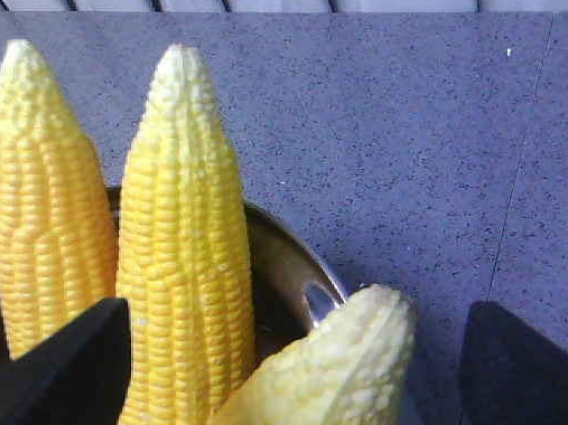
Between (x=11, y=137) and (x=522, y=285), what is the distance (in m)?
0.26

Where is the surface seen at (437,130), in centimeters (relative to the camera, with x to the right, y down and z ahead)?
(10.9, -5.8, 39.3)

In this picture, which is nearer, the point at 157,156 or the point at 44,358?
the point at 44,358

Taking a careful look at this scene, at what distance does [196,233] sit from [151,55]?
42.9cm

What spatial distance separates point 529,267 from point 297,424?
9.20 inches

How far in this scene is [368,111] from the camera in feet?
1.39

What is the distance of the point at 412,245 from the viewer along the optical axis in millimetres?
343

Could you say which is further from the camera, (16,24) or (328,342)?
(16,24)

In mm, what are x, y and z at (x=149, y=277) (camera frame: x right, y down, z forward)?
(-44, 22, 183)

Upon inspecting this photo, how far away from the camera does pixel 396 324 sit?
0.392 feet

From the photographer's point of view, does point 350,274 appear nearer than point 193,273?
No

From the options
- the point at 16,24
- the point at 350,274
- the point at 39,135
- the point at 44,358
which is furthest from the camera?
the point at 16,24

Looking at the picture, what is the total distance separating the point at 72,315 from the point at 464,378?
0.494 feet

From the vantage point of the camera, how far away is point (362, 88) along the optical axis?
0.44m

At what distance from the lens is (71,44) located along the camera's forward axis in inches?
24.59

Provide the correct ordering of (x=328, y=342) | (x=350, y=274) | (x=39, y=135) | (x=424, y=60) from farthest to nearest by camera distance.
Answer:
1. (x=424, y=60)
2. (x=350, y=274)
3. (x=39, y=135)
4. (x=328, y=342)

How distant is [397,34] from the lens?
0.47m

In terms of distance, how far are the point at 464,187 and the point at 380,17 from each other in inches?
8.15

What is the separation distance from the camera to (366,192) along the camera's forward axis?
1.238 feet

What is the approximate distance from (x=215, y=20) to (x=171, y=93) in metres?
0.42

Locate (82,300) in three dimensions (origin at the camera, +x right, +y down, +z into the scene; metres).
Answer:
(-0.076, 0.033, 0.212)

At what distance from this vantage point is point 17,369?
87mm

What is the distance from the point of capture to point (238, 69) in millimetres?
505
